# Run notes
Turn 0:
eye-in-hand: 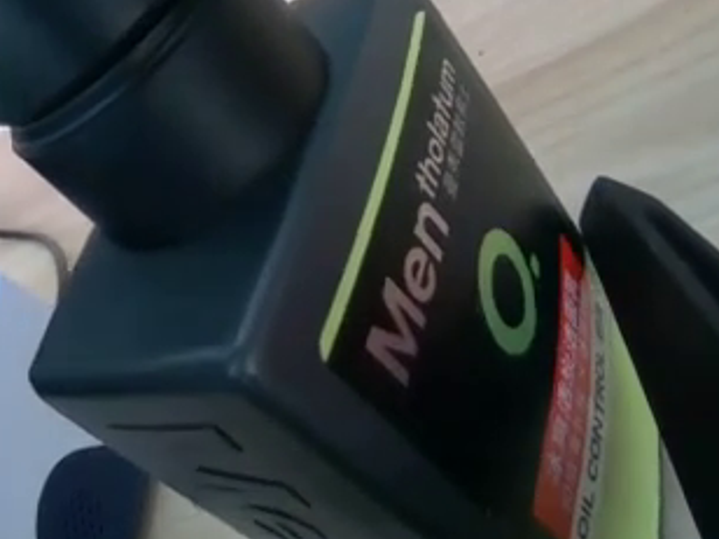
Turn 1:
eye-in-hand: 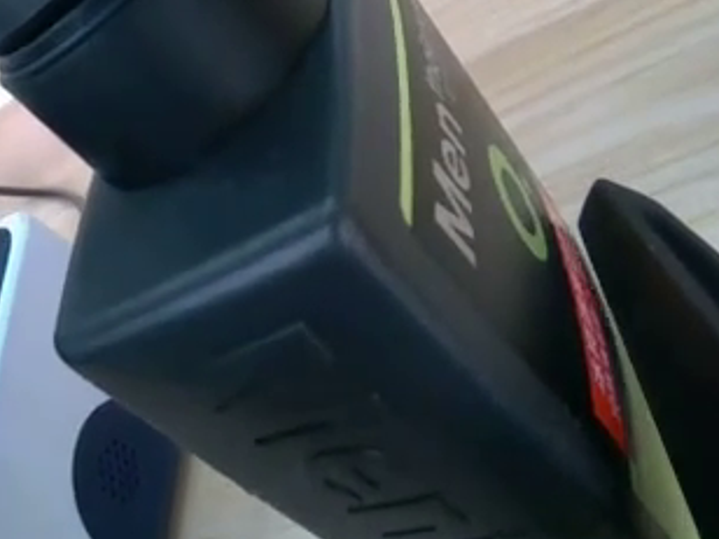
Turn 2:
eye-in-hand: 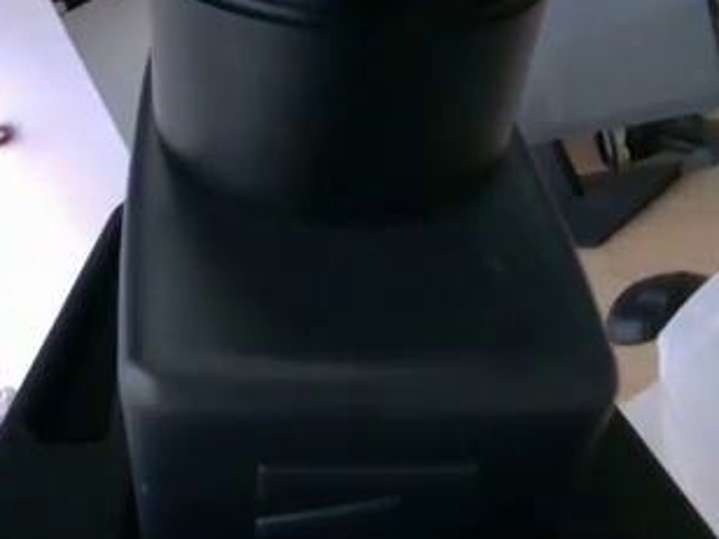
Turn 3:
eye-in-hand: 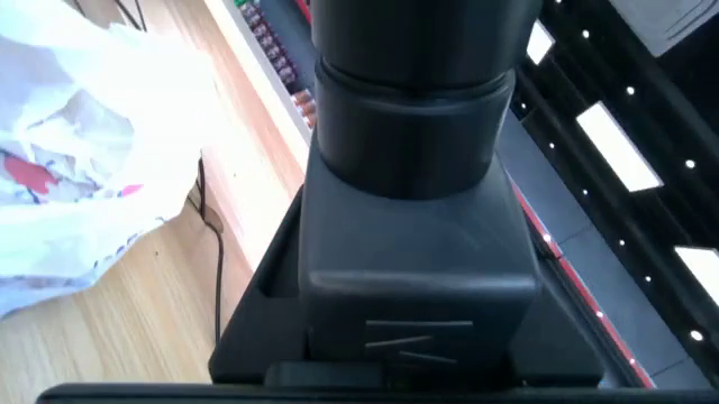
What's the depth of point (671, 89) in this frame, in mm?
2306
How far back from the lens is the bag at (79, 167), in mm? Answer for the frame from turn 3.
258
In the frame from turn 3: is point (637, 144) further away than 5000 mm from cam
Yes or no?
No
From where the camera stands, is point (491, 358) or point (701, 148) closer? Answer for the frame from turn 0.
point (491, 358)
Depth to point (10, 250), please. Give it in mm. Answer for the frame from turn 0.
367
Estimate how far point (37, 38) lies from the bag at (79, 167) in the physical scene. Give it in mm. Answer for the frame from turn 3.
102
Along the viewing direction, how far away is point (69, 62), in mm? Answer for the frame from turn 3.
280
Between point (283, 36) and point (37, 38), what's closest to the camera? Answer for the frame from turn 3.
point (37, 38)
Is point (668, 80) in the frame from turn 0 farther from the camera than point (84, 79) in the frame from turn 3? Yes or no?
No
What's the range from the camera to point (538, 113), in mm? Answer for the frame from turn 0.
218
